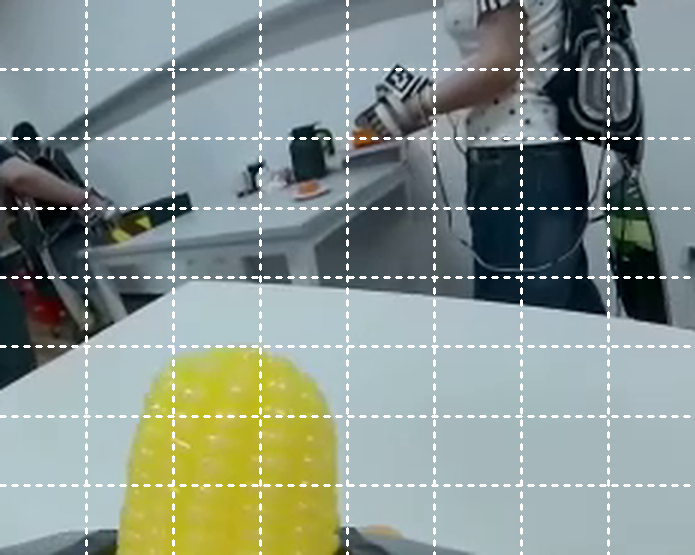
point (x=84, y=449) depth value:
0.8 ft
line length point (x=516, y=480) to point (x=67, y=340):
10.0 ft
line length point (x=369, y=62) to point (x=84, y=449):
5.8 ft
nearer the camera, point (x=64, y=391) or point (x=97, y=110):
point (x=64, y=391)
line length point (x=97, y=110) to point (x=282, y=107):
4.4 ft
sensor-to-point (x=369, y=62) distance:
5.3 ft
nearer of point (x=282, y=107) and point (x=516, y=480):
point (x=516, y=480)
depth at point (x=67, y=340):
7.7 ft
